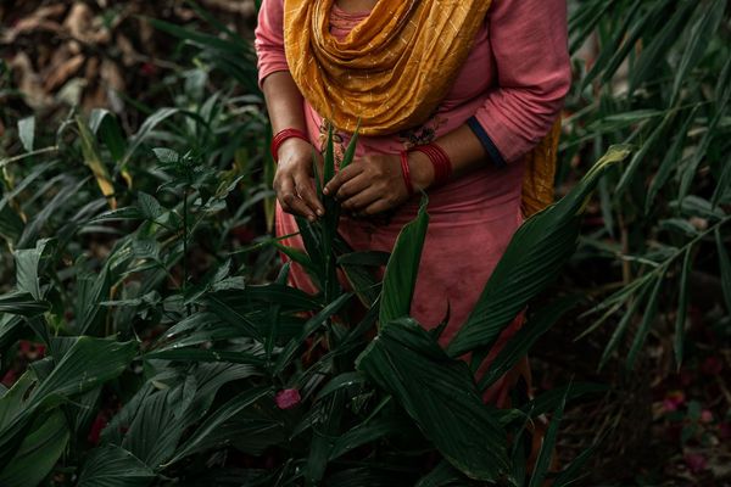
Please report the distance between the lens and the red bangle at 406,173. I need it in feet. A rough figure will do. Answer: Maybe 8 feet.
